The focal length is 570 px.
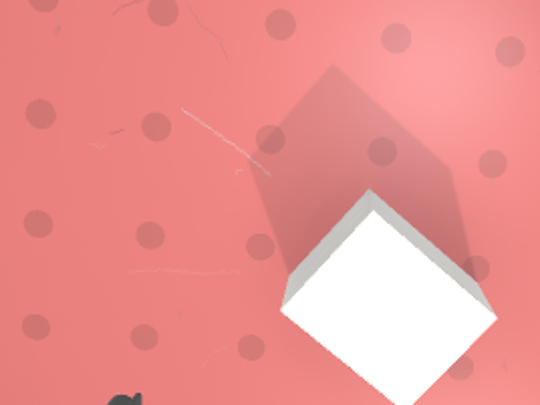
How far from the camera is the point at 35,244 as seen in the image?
0.796 ft

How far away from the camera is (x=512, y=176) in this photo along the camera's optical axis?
0.211 m

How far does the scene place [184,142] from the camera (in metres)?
0.224

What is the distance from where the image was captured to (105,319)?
24.8 centimetres

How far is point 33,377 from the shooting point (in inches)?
10.17

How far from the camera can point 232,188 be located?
0.743ft

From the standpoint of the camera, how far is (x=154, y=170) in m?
0.229

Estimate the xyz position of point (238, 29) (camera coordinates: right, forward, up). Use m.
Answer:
(-0.011, 0.210, 0.064)

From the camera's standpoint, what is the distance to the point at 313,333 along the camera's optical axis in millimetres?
204
